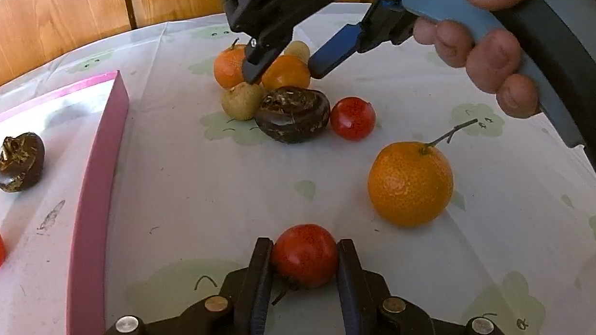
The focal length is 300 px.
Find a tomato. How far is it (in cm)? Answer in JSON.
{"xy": [304, 255], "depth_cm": 10.3}
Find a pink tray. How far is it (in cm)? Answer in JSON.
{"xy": [98, 172], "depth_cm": 12.6}
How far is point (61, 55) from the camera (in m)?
0.34
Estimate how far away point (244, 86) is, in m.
0.19
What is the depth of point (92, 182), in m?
0.12
